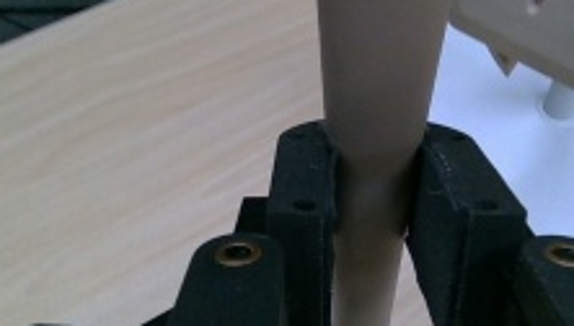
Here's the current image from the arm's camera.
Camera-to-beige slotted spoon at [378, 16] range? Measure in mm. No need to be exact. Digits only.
76
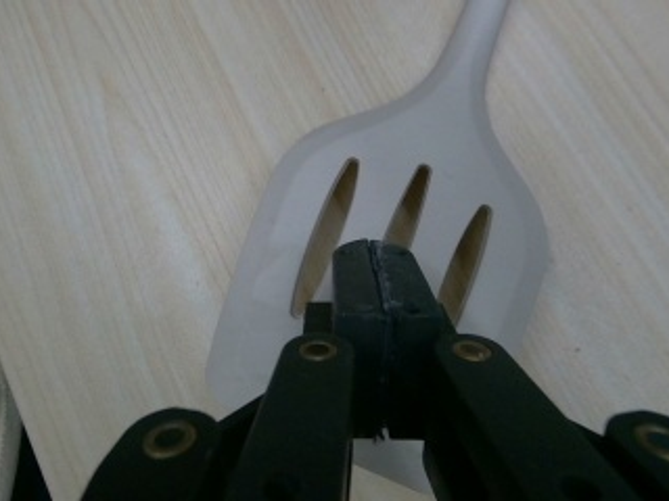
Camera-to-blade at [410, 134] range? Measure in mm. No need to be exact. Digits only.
142
